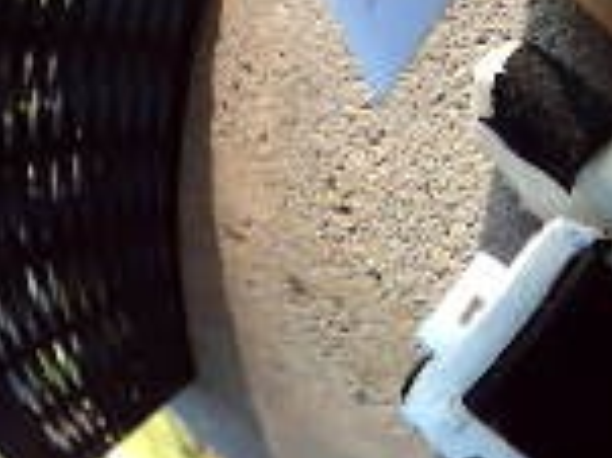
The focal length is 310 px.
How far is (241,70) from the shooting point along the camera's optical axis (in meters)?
0.111

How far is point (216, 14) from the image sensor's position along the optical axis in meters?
0.115

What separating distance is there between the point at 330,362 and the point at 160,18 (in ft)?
0.505

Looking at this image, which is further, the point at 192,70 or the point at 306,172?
the point at 192,70

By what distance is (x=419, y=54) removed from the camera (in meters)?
0.071

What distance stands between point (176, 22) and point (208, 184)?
0.071 meters

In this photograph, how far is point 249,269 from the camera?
0.440 feet

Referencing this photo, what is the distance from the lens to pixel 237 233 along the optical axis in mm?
133

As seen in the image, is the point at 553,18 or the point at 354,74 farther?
the point at 354,74

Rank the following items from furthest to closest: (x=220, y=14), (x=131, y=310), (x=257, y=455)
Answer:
(x=257, y=455) → (x=131, y=310) → (x=220, y=14)

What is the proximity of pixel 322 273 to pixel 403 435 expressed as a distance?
0.077 m

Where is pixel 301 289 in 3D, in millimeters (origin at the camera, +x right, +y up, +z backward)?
(-2, -23, -118)

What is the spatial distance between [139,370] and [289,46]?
0.186 metres

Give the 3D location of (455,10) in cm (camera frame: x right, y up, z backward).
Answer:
(3.7, 5.8, -6.2)

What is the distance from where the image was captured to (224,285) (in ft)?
0.491

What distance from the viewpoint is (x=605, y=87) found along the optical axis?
4.4 cm

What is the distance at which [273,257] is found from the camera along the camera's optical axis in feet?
0.402
